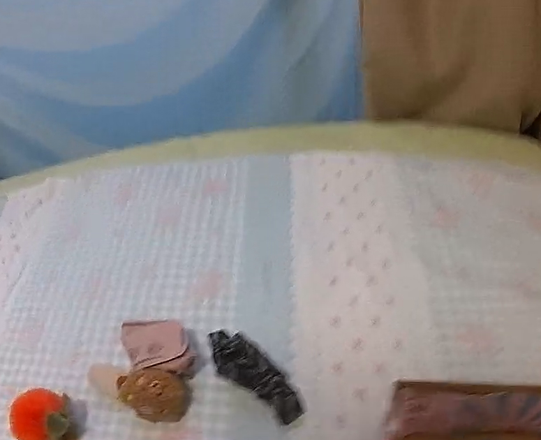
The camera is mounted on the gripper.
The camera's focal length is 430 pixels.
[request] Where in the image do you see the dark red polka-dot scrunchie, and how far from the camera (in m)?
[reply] No dark red polka-dot scrunchie in view.
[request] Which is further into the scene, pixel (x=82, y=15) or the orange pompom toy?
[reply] Pixel (x=82, y=15).
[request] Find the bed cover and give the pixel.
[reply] (x=411, y=251)
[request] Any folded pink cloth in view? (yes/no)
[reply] Yes.
